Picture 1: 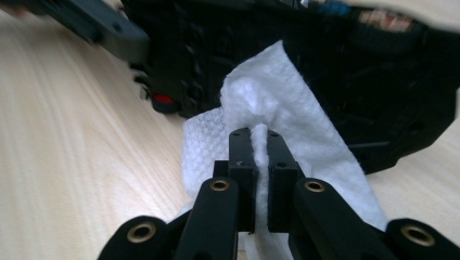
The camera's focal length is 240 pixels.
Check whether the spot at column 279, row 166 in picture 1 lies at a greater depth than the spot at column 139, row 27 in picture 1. no
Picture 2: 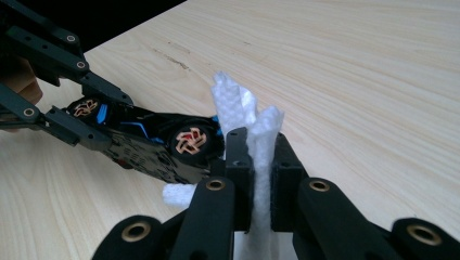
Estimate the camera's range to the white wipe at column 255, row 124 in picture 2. 95 mm
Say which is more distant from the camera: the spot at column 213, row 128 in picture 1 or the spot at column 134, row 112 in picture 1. the spot at column 134, row 112 in picture 1
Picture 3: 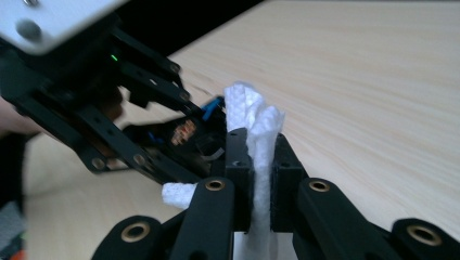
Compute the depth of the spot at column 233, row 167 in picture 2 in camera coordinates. 75 mm
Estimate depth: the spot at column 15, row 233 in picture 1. 118 mm
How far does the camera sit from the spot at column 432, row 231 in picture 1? 52 mm
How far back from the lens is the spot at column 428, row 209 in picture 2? 139 mm
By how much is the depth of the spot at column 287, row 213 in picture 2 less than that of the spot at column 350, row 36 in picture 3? 268 mm
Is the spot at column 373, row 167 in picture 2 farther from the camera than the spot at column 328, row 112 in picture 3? no
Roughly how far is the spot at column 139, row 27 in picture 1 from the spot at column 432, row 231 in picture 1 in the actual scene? 119 mm
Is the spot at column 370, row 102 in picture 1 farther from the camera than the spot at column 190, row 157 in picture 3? no
